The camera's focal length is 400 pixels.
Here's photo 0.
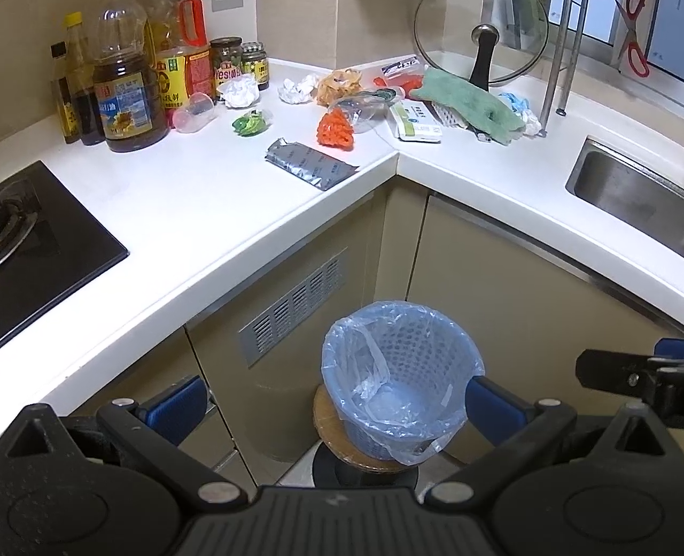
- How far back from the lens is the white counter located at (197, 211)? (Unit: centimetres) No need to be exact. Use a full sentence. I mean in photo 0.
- Judging by eye, the white counter located at (197, 211) is 44 centimeters from the camera.
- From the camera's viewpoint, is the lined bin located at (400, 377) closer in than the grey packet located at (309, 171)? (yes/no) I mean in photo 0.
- no
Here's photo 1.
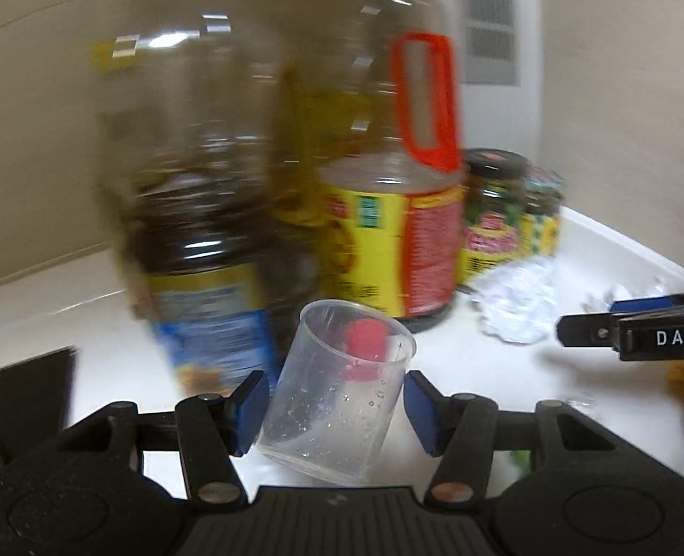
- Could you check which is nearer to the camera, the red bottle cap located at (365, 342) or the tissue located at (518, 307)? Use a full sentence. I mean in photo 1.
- Of the tissue located at (518, 307) and the red bottle cap located at (365, 342), the one nearer the lens is the red bottle cap.
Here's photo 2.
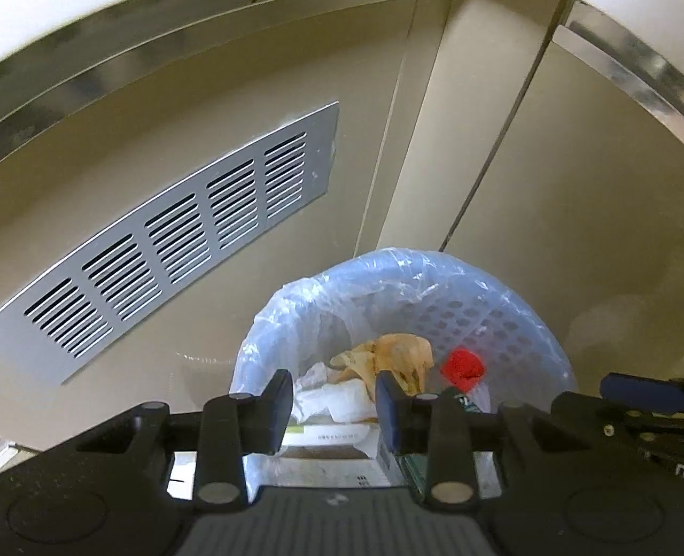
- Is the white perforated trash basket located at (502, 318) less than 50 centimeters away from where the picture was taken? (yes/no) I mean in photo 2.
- yes
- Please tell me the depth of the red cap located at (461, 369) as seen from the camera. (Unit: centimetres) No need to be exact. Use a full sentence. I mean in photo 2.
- Seen from the camera, the red cap located at (461, 369) lies at a depth of 31 centimeters.
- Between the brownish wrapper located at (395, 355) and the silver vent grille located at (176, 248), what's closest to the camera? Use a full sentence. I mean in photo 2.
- Of the brownish wrapper located at (395, 355) and the silver vent grille located at (176, 248), the one in front from the camera's view is the silver vent grille.
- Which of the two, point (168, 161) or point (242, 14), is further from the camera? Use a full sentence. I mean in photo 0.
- Depth comparison of point (168, 161) and point (242, 14): the farther is point (242, 14).
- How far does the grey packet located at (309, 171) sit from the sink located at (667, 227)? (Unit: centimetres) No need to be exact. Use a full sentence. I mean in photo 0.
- The sink located at (667, 227) and the grey packet located at (309, 171) sit about 78 centimeters from each other.
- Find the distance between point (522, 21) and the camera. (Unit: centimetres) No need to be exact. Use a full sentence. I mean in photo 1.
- Judging by eye, point (522, 21) is 31 centimeters from the camera.
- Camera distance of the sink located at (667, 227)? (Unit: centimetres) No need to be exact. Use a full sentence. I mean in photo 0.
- The distance between the camera and the sink located at (667, 227) comes out to 66 centimeters.
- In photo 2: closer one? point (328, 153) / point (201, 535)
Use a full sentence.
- Between point (328, 153) and point (201, 535), the lens is nearest to point (201, 535).
